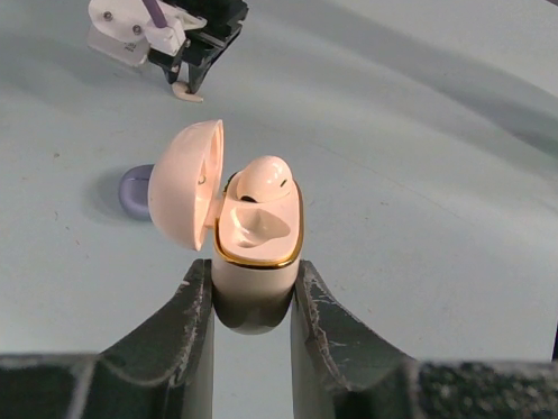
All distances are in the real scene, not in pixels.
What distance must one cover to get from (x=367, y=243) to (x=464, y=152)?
16.6 cm

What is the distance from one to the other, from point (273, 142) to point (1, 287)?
0.852ft

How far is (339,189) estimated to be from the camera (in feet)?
1.49

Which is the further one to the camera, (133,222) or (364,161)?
(364,161)

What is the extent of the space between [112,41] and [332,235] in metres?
0.24

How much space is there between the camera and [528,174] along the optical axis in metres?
0.51

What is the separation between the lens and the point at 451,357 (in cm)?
39.4

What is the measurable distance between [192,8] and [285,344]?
1.074ft

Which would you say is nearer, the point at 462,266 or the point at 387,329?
the point at 387,329

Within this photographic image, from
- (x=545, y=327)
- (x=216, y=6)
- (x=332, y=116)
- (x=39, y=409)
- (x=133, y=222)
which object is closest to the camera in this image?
(x=39, y=409)

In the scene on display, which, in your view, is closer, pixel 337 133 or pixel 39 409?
pixel 39 409

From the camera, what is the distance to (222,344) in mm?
83

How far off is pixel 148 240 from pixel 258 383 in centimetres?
29.7

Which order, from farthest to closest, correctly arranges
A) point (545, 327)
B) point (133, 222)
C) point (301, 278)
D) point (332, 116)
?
point (332, 116), point (545, 327), point (133, 222), point (301, 278)

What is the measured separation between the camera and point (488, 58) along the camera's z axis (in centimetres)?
59.7

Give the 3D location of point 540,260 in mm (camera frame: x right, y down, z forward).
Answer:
(248, 48, 463)

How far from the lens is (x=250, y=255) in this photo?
0.11m

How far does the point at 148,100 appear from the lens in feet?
1.49

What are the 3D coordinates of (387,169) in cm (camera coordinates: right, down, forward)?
(10.6, -4.0, 47.8)

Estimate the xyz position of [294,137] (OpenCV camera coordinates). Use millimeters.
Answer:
(15, -70, 472)

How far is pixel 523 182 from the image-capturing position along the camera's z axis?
50.8 centimetres

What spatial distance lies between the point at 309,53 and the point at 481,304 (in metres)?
0.31

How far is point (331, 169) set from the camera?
46.3cm
